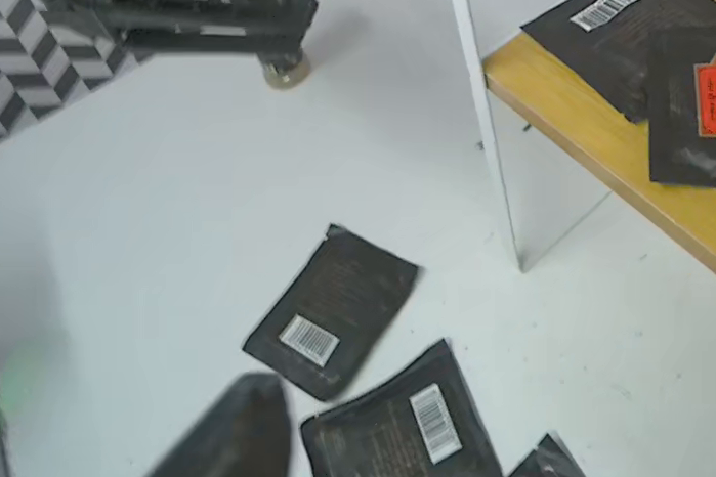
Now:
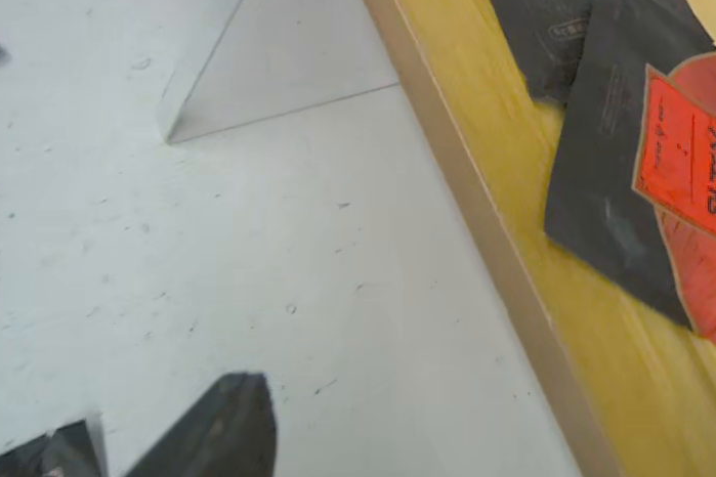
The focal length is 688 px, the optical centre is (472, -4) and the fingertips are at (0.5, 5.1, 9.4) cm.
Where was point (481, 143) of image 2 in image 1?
[611, 159]
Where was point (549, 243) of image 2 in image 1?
[663, 186]
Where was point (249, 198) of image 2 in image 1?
[579, 282]
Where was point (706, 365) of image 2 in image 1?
out of view
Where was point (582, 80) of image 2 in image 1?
[653, 97]
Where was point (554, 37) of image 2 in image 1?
[633, 84]
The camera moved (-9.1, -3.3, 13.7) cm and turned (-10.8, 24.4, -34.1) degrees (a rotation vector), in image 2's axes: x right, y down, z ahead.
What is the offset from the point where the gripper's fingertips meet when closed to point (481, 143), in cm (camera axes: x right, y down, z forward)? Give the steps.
Same point in image 1: (611, 159)
Lens distortion: small
With the camera's turn undone = (611, 159) rotated by (10.8, -24.4, 34.1) degrees = (252, -2)
Shift in x = 252 - 481 = -229 px
Pixels from centre = 252 - 472 = -220 px
Depth = (focal length * move right - pixels from centre * move ahead) / shift = (688 * (-9.1) - (-220) * 13.7) / (-229) = (-6260.8 - (-3014)) / (-229) = -3246.8 / (-229) = 14.2 cm
Right of the camera ~ 0.2 cm
Down from the camera ~ 2.8 cm
From the fingertips = (right, down, depth) - fingertips = (0.2, 2.8, 14.2) - (0.5, 5.1, 9.4) = (-0.3, -2.3, 4.8) cm
Between the fingers? no
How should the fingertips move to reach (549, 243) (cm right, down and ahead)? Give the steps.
Same point in image 1: (663, 186)
Lens distortion: small
With the camera's turn undone = (663, 186) rotated by (10.8, -24.4, 34.1) degrees = (281, 44)
Shift in x = 281 - 549 = -268 px
Pixels from centre = 281 - 472 = -191 px
Depth = (focal length * move right - pixels from centre * move ahead) / shift = (688 * (-9.1) - (-191) * 13.7) / (-268) = (-6260.8 - (-2616.7)) / (-268) = -3644.1 / (-268) = 13.6 cm
Right of the camera ~ 1.5 cm
Down from the camera ~ 4.5 cm
From the fingertips = (right, down, depth) - fingertips = (1.5, 4.5, 13.6) - (0.5, 5.1, 9.4) = (1.0, -0.6, 4.2) cm
Between the fingers? no
